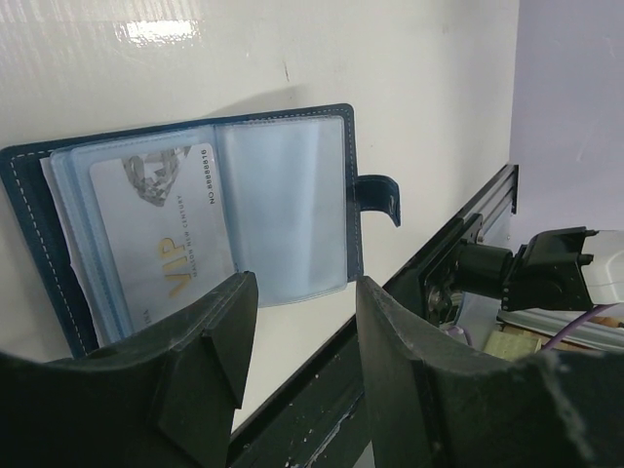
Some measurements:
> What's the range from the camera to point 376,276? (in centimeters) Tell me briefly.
The estimated depth of point 376,276 from the camera is 33.7cm.
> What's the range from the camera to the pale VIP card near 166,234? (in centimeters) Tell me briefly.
The estimated depth of the pale VIP card near 166,234 from the camera is 16.1cm.
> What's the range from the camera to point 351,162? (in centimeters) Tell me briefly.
The estimated depth of point 351,162 from the camera is 21.0cm.
